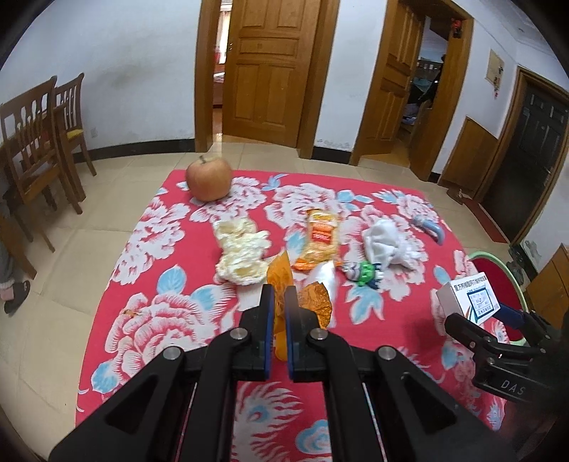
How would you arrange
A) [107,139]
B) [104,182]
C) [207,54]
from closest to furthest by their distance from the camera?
[207,54], [104,182], [107,139]

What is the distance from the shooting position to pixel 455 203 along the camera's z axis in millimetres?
1740

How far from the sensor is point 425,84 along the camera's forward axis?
2412 mm

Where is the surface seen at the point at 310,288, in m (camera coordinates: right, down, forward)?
(0.020, 0.038, 0.151)

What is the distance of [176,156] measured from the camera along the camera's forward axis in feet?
5.230

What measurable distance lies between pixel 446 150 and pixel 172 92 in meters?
2.608

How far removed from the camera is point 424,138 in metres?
1.818

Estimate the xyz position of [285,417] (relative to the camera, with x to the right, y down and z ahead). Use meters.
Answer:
(0.002, 0.142, 0.127)

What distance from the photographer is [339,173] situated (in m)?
1.673

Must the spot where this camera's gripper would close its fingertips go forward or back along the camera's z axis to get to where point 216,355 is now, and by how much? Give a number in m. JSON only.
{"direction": "back", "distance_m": 0.069}

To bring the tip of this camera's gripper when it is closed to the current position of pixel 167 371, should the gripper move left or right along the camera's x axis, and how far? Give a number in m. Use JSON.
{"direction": "left", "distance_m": 0.035}

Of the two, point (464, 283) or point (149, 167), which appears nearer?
point (464, 283)

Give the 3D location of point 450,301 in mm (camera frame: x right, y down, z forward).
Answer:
(141, 56, 137)

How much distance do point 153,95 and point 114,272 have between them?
70.02 inches

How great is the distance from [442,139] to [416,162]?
0.451 m

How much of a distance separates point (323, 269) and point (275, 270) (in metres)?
0.087

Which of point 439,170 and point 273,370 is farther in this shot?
point 439,170

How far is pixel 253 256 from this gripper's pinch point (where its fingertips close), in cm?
7.5

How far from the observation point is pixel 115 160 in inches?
59.86

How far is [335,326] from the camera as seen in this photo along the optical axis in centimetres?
19.4

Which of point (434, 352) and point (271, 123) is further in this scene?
point (271, 123)

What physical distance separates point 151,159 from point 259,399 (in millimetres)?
1954

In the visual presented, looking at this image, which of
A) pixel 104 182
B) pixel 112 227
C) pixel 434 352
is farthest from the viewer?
pixel 104 182

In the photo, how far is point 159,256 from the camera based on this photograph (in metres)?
0.226

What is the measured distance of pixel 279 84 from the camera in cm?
155.6

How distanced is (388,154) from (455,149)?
88.6 cm

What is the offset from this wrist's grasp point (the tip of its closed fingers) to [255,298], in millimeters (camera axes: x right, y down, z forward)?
(-26, 27, 77)
